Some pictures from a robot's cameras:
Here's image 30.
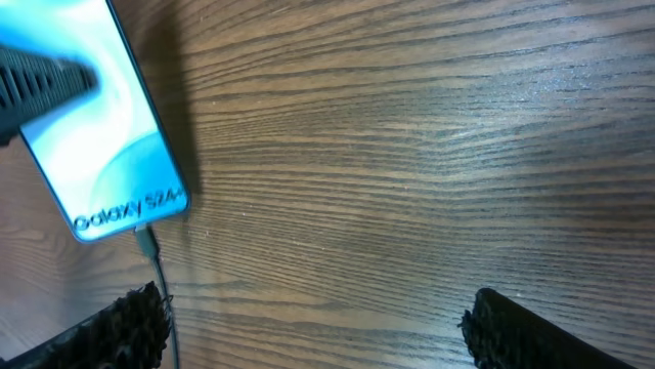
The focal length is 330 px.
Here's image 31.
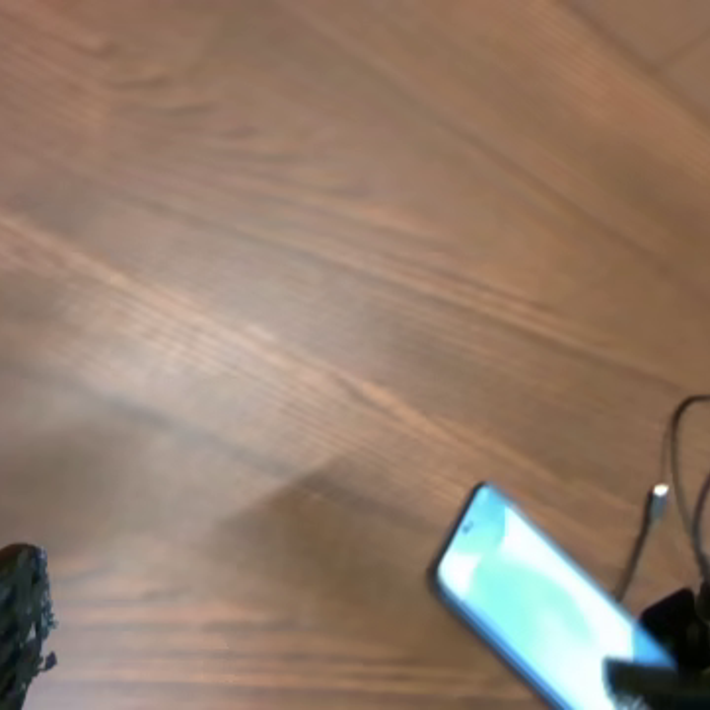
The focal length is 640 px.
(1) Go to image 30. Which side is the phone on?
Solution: left
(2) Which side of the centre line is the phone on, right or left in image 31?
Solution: right
